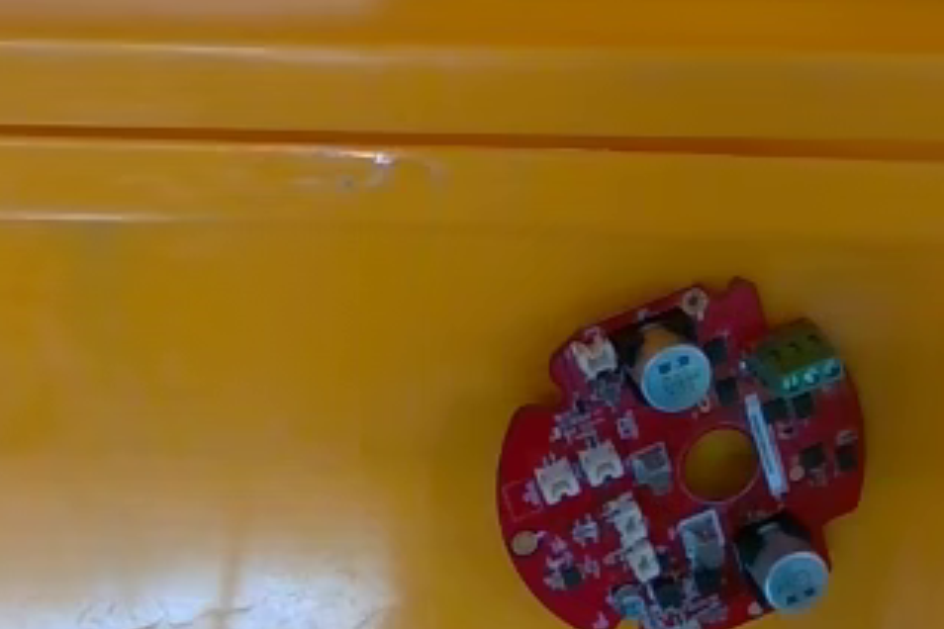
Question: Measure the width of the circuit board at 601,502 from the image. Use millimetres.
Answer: I'd say 91 mm.

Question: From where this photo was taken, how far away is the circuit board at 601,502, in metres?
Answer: Depth: 0.272 m.

